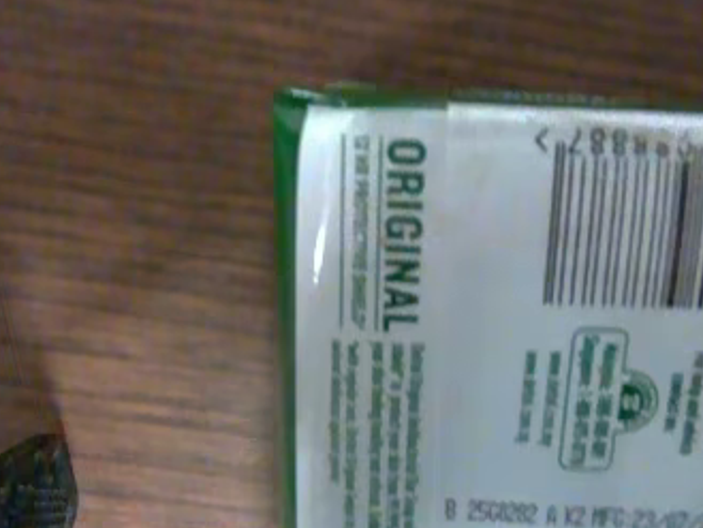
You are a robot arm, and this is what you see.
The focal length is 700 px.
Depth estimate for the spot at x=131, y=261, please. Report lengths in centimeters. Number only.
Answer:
9.7
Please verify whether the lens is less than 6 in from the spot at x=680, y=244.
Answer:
Yes
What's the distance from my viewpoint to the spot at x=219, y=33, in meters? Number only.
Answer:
0.087
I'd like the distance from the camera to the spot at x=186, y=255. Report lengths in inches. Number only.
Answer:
3.8
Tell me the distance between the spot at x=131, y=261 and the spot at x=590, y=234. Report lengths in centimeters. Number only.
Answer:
6.2
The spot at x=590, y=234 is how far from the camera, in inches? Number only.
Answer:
2.4
